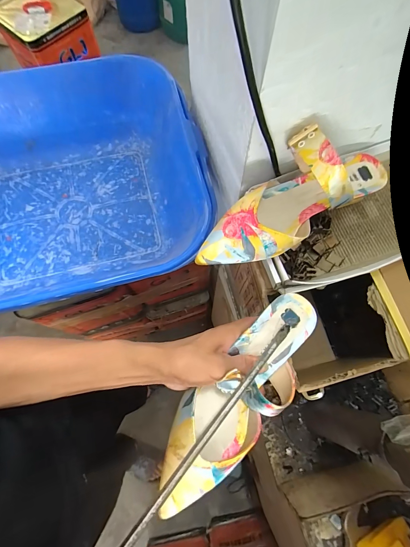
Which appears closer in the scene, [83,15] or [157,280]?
[157,280]

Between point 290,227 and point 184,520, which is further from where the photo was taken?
point 184,520

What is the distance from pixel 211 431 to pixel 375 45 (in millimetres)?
393

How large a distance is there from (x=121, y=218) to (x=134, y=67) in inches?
12.81

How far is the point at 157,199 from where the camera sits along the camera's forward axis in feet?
2.245

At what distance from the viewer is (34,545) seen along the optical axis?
9.82 inches

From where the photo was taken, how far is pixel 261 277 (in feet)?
1.293

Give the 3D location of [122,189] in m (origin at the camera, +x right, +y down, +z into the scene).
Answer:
(-0.205, -0.208, 0.683)

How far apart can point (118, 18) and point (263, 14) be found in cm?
234.2

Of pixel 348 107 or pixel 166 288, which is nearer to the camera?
pixel 348 107

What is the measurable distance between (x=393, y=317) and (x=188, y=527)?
1111 millimetres

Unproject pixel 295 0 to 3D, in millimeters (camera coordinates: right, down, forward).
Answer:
(68, -205, 208)

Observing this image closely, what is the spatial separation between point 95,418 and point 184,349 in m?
0.387

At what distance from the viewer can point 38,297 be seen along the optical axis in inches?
17.41

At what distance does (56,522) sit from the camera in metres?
0.292

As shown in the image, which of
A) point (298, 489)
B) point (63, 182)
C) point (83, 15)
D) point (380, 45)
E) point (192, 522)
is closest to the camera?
point (380, 45)

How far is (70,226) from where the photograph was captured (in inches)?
25.83

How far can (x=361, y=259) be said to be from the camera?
1.238 ft

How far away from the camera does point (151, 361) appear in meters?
0.300

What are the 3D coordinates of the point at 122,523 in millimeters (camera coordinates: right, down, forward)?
(-294, 891, 986)

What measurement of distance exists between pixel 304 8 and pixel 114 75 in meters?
0.542

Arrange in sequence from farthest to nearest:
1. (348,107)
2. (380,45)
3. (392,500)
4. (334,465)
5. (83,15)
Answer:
(83,15), (334,465), (392,500), (348,107), (380,45)

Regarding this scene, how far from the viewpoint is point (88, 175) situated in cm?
69.6
